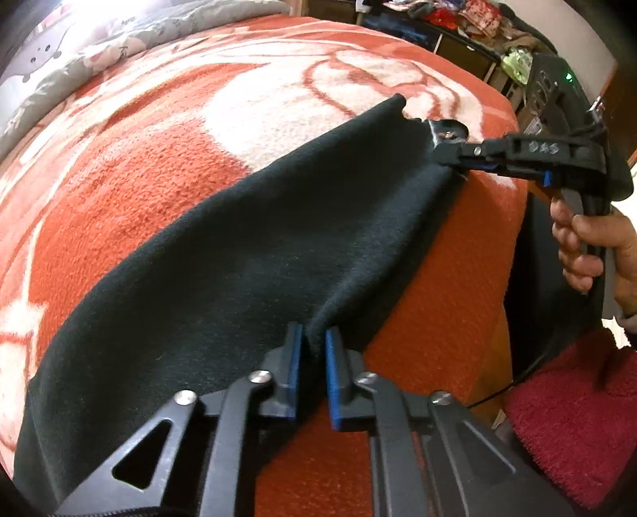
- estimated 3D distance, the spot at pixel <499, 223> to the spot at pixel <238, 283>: 25.2 centimeters
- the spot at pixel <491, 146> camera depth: 12.5 centimeters
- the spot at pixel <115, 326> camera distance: 10.4 centimeters
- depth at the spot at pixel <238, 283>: 13.4 centimeters
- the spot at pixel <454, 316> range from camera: 15.7 centimeters
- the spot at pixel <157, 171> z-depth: 19.4 centimeters
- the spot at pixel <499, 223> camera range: 19.9 centimeters
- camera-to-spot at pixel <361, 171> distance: 17.7 centimeters
